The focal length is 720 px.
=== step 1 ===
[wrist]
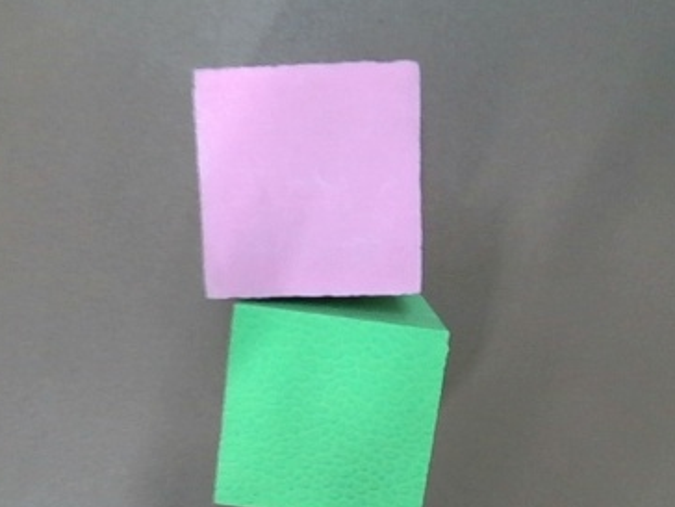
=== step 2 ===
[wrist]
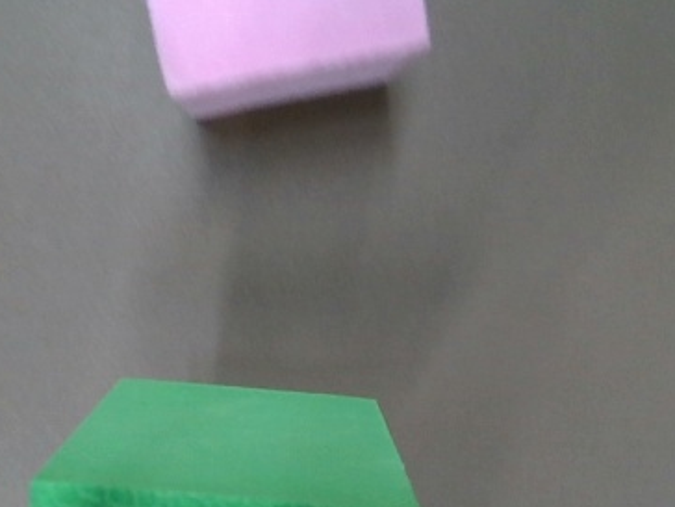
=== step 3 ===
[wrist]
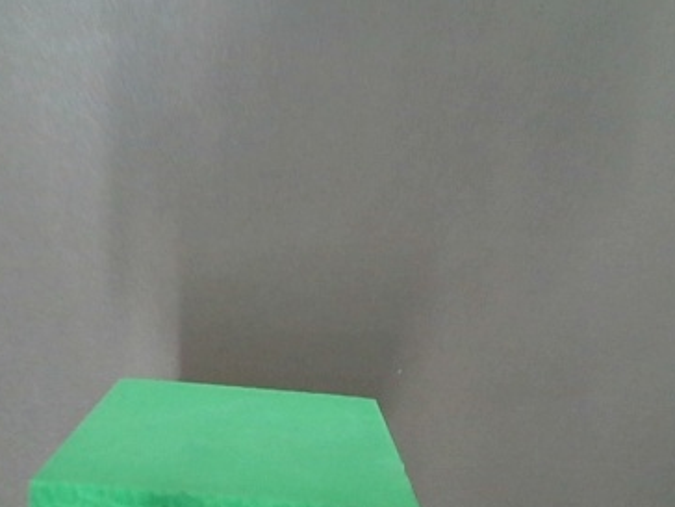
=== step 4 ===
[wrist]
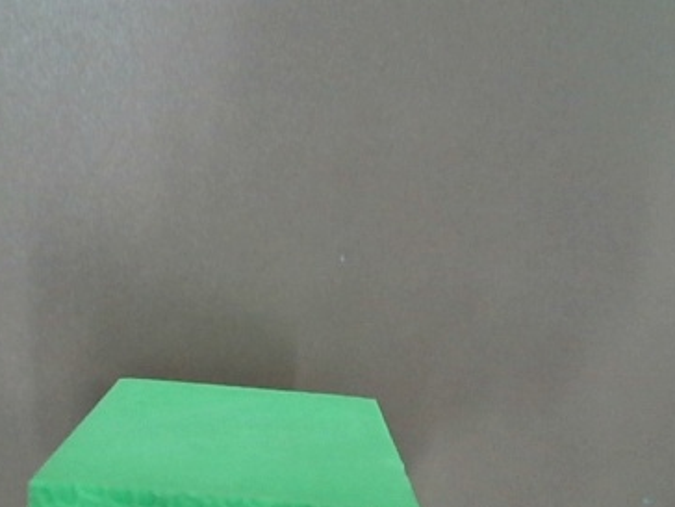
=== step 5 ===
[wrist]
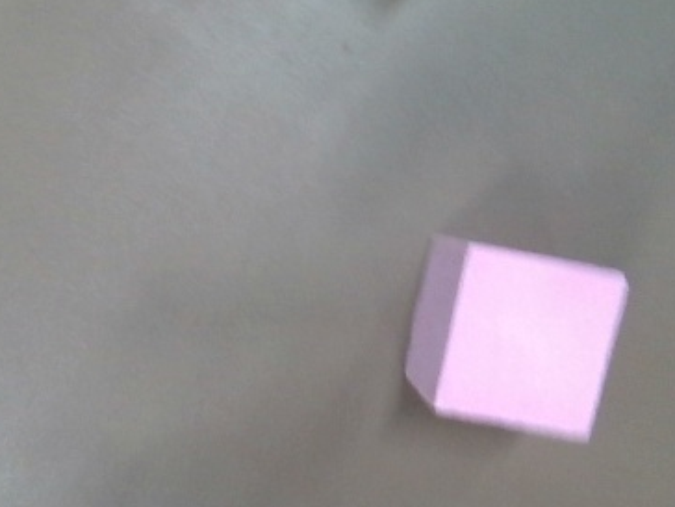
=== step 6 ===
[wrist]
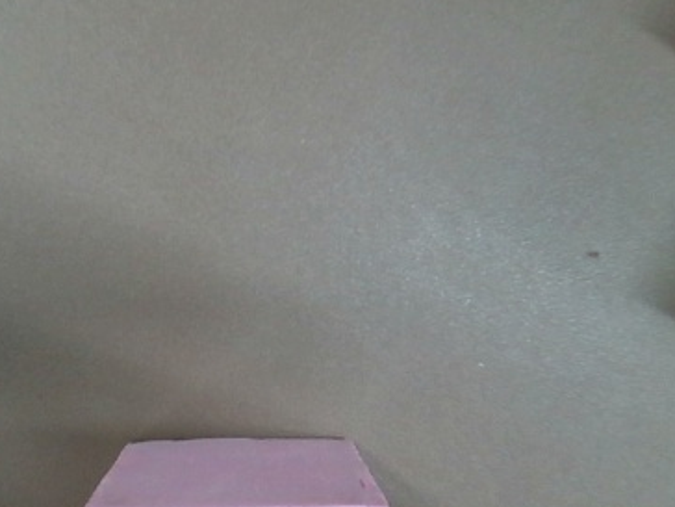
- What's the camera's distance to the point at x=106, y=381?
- 18.9 cm
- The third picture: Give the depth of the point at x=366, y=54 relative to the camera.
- 20.8 cm
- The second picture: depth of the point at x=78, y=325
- 21.9 cm
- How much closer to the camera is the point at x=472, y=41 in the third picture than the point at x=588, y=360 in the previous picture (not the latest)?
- 5.7 cm
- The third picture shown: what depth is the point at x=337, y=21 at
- 20.6 cm
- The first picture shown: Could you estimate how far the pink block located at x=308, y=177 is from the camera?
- 19.3 cm
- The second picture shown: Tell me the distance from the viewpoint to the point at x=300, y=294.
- 22.5 cm
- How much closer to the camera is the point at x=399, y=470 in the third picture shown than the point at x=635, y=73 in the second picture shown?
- 11.2 cm
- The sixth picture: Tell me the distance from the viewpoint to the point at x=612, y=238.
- 20.7 cm
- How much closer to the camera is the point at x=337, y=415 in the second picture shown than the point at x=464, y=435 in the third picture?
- 7.5 cm
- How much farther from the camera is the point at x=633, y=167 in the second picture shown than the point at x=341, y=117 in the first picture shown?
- 4.0 cm
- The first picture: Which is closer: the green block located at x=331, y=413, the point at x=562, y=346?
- the green block located at x=331, y=413
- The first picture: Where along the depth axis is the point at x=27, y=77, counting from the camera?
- 24.4 cm
